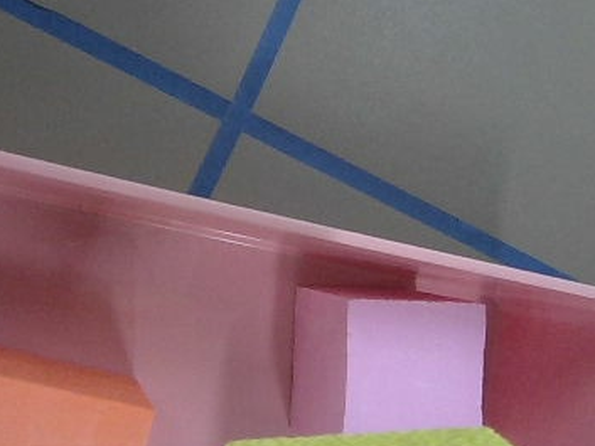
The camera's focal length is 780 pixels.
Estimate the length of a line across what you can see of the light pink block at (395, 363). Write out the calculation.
Real size ≈ 8.1 cm
Edges: (294, 360), (482, 366)
Apparent size = √((482 - 294)² + (366 - 360)²) = 188 px
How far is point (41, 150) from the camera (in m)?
0.32
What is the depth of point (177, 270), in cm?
33.2
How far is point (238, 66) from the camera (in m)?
0.35
